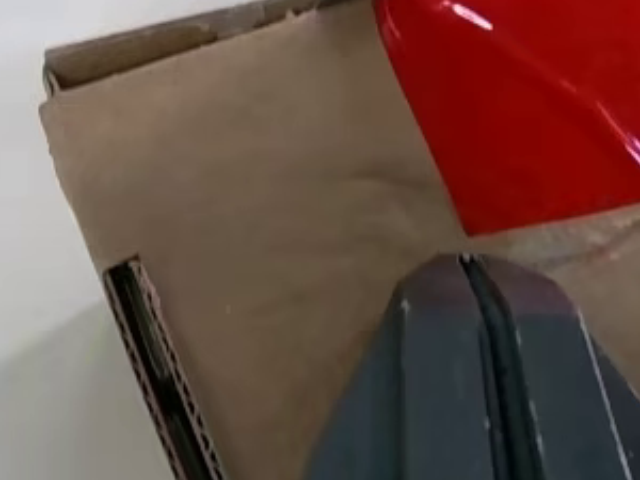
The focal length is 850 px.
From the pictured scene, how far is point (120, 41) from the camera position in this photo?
122 millimetres

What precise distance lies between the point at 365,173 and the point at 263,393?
0.104ft

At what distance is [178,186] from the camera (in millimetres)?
108

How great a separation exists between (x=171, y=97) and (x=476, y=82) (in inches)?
1.65

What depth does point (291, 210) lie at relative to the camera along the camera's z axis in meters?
0.107

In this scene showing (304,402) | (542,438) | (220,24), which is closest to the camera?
(542,438)

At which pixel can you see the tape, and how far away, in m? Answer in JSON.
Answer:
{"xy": [566, 84], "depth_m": 0.117}

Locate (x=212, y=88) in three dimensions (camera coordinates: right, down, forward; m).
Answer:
(-0.014, -0.021, 0.116)

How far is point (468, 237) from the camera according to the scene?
0.106 metres

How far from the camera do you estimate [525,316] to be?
74mm

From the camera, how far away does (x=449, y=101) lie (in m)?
0.115

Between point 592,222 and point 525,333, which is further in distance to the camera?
point 592,222

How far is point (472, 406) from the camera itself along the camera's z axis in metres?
0.064

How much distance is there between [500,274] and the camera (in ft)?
0.294

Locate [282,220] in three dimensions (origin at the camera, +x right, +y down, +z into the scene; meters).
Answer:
(-0.004, -0.002, 0.106)

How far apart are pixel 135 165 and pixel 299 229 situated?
2.3 cm

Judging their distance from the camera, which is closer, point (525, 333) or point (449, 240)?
point (525, 333)
